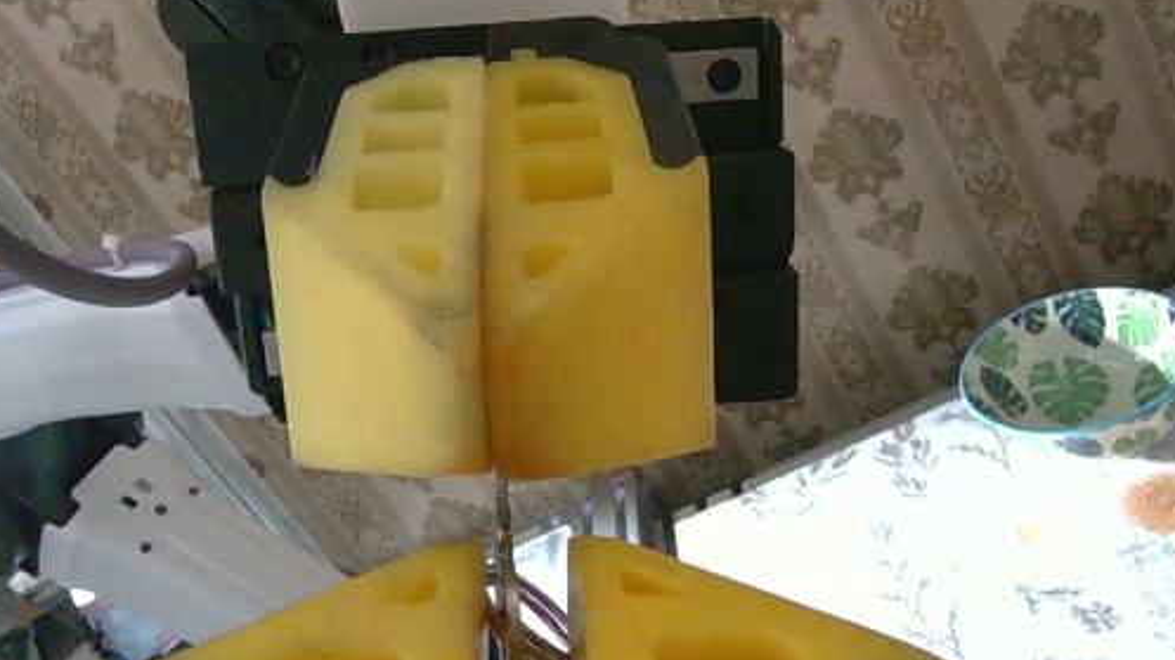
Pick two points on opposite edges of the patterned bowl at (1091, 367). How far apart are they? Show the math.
Real size ≈ 9.4 cm
Edges: (1054, 438), (1109, 289)
Apparent size = √((1109 − 1054)² + (438 − 289)²) = 159 px
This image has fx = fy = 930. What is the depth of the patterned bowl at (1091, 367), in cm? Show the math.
Depth = focal length × real size ÷ apparent size = 930 × 9.4 ÷ 159 = 55.0 cm
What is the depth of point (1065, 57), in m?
0.612
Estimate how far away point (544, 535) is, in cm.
74.5
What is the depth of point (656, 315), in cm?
9.3
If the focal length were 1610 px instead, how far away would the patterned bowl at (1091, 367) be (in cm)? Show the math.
Depth = focal length × real size ÷ apparent size = 1610 × 9.4 ÷ 159 = 95.2 cm
